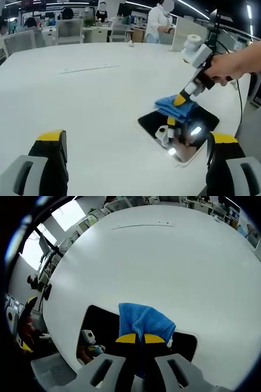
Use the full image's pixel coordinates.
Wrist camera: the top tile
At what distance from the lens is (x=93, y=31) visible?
208.3 cm

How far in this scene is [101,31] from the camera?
2160 mm

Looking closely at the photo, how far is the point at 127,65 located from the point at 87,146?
22.02 inches

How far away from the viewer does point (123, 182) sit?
0.19 meters

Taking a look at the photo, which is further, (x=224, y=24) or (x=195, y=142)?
(x=224, y=24)

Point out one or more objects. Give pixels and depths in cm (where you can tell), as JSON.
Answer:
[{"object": "white table", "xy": [83, 97], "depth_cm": 40.7}, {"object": "blue cloth", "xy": [177, 108], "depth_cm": 31.3}, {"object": "dark mirror", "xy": [177, 124]}]

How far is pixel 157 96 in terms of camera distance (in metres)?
0.47

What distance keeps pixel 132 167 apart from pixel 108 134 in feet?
0.34

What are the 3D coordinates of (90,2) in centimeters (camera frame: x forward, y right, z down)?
(368.0, -169.3, -378.1)

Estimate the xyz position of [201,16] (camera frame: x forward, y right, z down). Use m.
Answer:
(3.752, 3.018, -3.391)

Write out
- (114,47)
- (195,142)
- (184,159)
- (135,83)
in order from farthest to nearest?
(114,47)
(135,83)
(195,142)
(184,159)

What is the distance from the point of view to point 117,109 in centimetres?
37.7

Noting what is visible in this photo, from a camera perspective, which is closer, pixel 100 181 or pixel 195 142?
pixel 100 181

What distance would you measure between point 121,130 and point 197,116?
10.07 inches

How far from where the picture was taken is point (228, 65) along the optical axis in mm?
216

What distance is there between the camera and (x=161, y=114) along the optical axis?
0.37m

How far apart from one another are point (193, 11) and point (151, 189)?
18.369 ft

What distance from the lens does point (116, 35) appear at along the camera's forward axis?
2.74 metres
